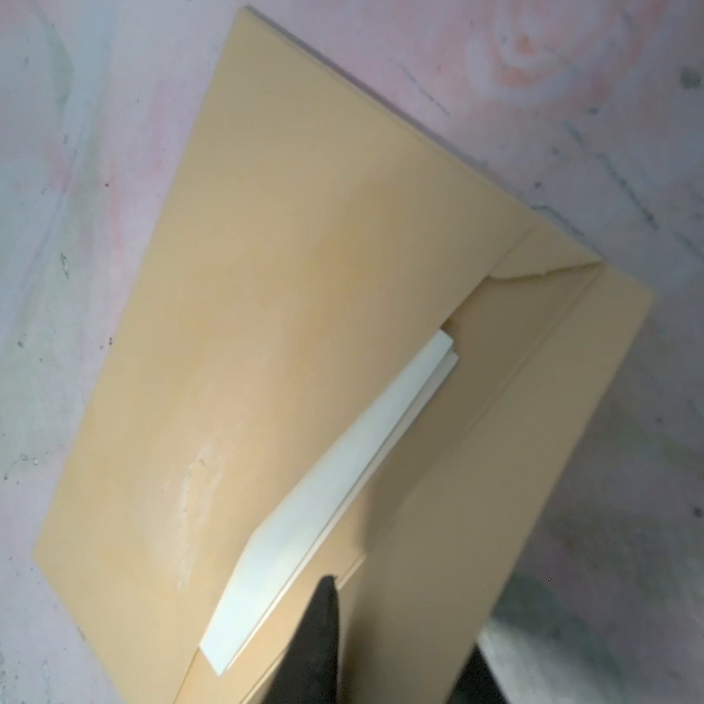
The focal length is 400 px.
Prompt: Give me the side offset to the envelope, measured from the fingertips. I need it in centimetres.
Response: 1 cm left

Prompt: Robot, how far up or down in your own frame do you need to shift to line up with the envelope, in centimetres?
Response: 7 cm up

Prompt: What forward distance along the gripper's pointing direction separates the fingertips from the envelope, in centimetres?
Response: 4 cm

